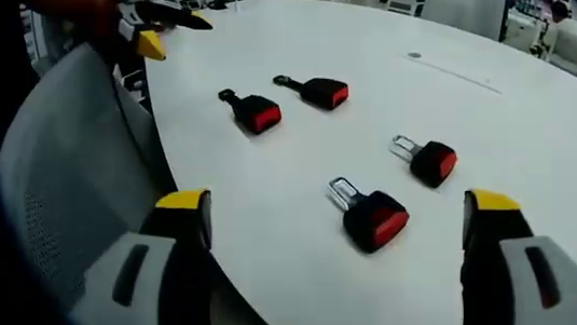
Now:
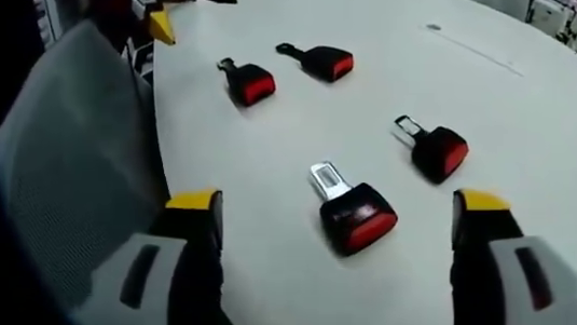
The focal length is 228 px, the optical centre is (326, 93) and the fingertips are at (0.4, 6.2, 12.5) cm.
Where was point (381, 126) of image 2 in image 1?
[379, 145]
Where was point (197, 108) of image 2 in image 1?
[207, 135]
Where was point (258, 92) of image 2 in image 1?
[266, 121]
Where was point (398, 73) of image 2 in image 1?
[388, 99]
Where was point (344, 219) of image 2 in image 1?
[366, 221]
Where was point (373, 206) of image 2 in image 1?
[389, 208]
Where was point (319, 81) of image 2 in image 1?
[319, 109]
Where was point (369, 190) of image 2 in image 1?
[382, 196]
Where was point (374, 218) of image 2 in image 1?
[391, 218]
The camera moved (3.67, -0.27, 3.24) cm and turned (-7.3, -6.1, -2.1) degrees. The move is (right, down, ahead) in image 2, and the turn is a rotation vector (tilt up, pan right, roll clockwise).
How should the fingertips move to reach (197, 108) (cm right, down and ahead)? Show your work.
Match in image 1: (207, 135)
Lens distortion: noticeable, but triangulation still works here
Corrected for the turn = (207, 135) rotated by (7.3, 6.1, 2.1) degrees = (237, 101)
Shift in x = 237 - 197 = 40 px
Pixels from centre = 237 - 326 = -89 px
Depth = (focal length * move right - pixels from centre * move ahead) / shift = (228 * 3.67 - (-89) * 3.24) / 40 = (836.76 - (-288.36)) / 40 = 1125.12 / 40 = 28.1 cm
Right of the camera ~ -18.0 cm
Down from the camera ~ 2.1 cm
Offset = (right, down, depth) - fingertips = (-18.0, 2.1, 28.1) - (0.4, 6.2, 12.5) = (-18.4, -4.1, 15.6) cm
Between the fingers? no
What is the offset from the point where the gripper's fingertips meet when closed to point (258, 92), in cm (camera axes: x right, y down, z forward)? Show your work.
Match in image 1: (266, 121)
Lens distortion: small
Corrected for the turn = (266, 121) rotated by (7.3, 6.1, 2.1) degrees = (291, 90)
Shift in x = 291 - 258 = 33 px
Pixels from centre = 291 - 326 = -35 px
Depth = (focal length * move right - pixels from centre * move ahead) / shift = (228 * 3.67 - (-35) * 3.24) / 33 = (836.76 - (-113.4)) / 33 = 950.16 / 33 = 28.8 cm
Right of the camera ~ -8.9 cm
Down from the camera ~ -0.1 cm
Offset = (right, down, depth) - fingertips = (-8.9, -0.1, 28.8) - (0.4, 6.2, 12.5) = (-9.3, -6.3, 16.3) cm
Between the fingers? no
